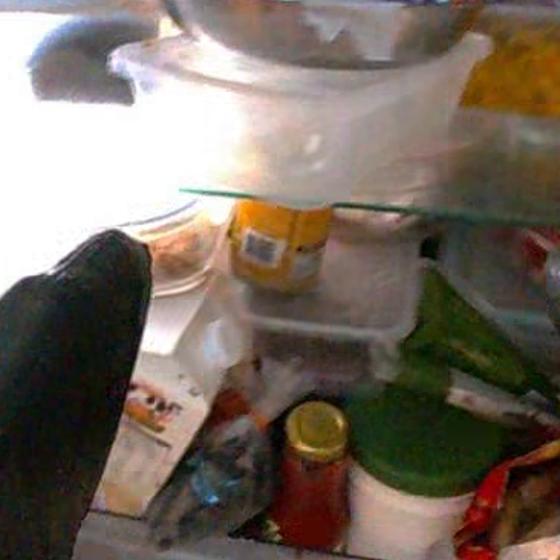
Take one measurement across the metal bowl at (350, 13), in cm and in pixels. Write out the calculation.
Actual size ≈ 12.2 cm
Opposite edges: (164, 3), (474, 20)
Apparent size = √((474 − 164)² + (20 − 3)²) = 310 px
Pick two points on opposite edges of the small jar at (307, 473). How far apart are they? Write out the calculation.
Actual size ≈ 3.8 cm
Opposite edges: (282, 469), (344, 480)
Apparent size = √((344 − 282)² + (480 − 469)²) = 63 px
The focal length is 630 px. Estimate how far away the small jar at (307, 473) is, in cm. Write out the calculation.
Depth = focal length × actual size / apparent size = 630 × 3.8 / 63 = 38.0 cm
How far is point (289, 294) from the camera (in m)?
0.41
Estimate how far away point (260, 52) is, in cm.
23.4
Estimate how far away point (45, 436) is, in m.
0.07
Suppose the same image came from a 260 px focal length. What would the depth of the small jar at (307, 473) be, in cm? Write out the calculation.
Depth = focal length × actual size / apparent size = 260 × 3.8 / 63 = 15.7 cm
